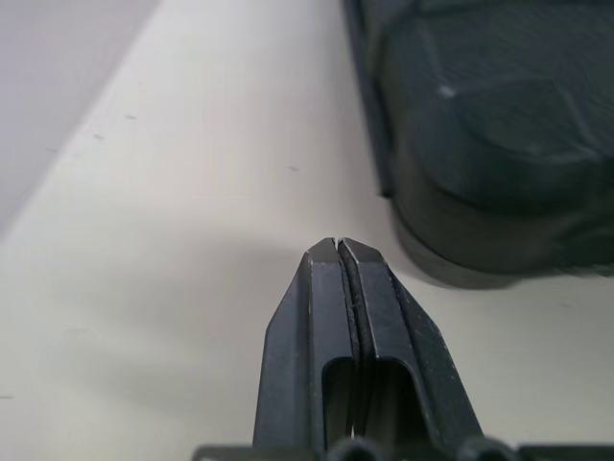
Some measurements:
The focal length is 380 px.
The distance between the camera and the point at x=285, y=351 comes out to 6.2 centimetres.
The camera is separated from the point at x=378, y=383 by 6.2 centimetres.
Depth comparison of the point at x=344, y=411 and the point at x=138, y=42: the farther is the point at x=138, y=42.
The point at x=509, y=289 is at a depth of 11.7 centimetres.
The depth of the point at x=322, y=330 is 6.3 centimetres.
